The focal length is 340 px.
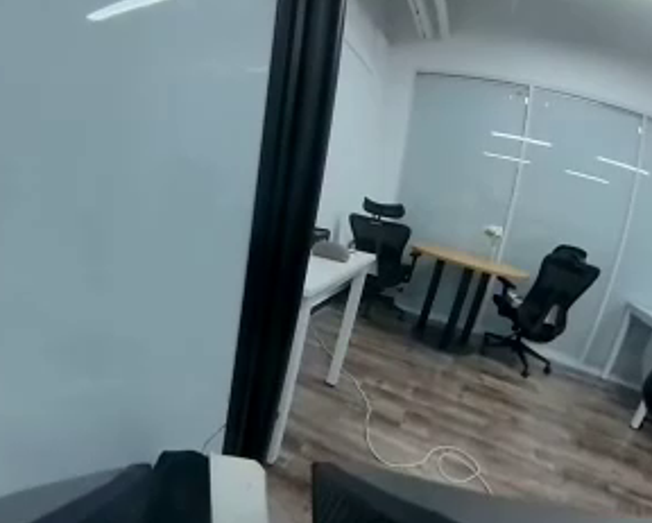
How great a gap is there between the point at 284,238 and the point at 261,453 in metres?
0.139

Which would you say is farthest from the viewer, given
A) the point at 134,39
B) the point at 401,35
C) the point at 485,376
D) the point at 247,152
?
the point at 401,35

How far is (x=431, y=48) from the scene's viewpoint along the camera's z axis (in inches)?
130.19

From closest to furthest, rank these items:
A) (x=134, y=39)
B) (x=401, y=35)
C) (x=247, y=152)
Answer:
(x=134, y=39)
(x=247, y=152)
(x=401, y=35)

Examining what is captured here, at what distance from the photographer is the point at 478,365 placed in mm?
2748

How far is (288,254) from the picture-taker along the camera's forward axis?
0.545 ft

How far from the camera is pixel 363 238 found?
3211 millimetres

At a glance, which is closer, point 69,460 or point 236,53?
point 69,460

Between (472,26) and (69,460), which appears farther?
(472,26)

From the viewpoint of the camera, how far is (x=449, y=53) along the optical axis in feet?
10.722

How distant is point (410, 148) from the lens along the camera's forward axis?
352.7cm

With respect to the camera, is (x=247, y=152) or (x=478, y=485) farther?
(x=478, y=485)

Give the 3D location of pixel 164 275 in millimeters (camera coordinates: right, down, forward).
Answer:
(-49, 4, 97)

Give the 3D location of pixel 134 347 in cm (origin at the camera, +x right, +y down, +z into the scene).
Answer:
(-5.7, 2.6, 9.0)

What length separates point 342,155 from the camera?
111.07 inches

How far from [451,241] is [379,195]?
0.845 metres

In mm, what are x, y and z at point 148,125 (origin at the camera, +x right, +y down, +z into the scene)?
(-45, -37, 79)

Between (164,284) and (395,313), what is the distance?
3.557 meters

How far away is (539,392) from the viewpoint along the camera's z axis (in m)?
2.502

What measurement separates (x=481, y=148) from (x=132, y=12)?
3.764 metres

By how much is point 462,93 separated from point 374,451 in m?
3.286

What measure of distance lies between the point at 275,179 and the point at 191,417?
0.111 metres

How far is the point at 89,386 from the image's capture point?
7.4 cm
